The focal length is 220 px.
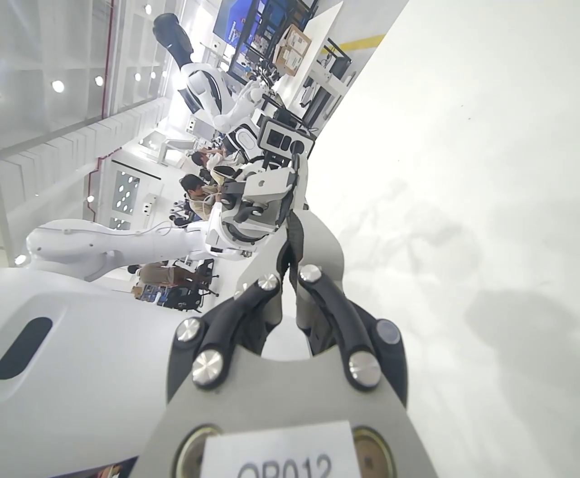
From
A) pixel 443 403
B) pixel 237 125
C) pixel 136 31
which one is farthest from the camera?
pixel 136 31

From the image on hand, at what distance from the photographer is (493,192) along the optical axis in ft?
0.678

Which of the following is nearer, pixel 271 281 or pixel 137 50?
pixel 271 281

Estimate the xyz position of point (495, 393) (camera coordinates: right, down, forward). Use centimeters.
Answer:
(15.8, 13.1, 16.0)

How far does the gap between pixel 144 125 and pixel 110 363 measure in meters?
6.614

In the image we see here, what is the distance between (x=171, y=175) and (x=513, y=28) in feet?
19.721

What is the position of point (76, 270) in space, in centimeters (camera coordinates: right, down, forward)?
(-47.9, 9.5, 44.1)

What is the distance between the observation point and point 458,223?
22.3 centimetres

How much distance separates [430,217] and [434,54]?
28.4 cm

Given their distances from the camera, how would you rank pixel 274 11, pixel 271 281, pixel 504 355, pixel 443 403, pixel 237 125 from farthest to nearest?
pixel 274 11 → pixel 237 125 → pixel 443 403 → pixel 504 355 → pixel 271 281

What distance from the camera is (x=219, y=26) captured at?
3.524 meters

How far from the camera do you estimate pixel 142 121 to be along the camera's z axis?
4.999m

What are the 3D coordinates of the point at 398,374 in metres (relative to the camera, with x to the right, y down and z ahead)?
(0.031, 0.043, 0.060)

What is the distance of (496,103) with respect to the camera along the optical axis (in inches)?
9.04

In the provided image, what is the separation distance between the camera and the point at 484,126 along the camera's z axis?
0.233 meters

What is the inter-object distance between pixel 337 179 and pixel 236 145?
1479mm

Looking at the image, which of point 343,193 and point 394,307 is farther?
point 343,193

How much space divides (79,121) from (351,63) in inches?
204.43

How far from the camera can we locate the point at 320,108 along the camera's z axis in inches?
87.83

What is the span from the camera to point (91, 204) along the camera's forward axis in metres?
4.570

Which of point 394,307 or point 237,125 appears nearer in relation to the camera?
point 394,307

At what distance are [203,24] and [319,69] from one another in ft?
14.801

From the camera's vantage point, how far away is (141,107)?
5.015m
